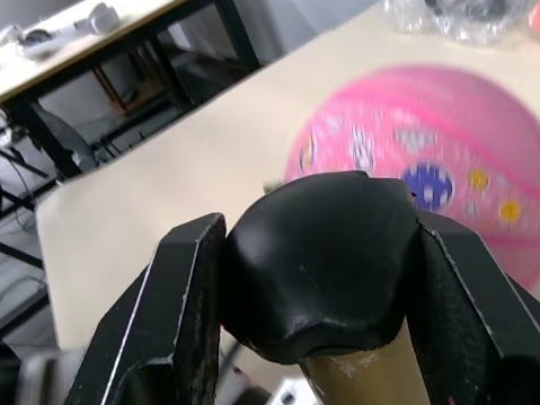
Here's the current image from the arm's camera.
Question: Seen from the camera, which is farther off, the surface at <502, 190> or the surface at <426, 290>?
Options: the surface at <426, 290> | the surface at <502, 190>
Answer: the surface at <502, 190>

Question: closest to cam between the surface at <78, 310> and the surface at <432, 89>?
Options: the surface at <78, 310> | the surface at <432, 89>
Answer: the surface at <432, 89>

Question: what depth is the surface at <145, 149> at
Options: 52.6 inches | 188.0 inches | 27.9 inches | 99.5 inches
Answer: 27.9 inches

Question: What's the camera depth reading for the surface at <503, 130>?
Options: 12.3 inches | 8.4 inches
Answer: 8.4 inches

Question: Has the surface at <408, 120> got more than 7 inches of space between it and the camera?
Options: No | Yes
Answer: Yes

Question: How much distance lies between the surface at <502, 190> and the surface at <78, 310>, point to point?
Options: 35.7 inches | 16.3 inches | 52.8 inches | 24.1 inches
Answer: 16.3 inches

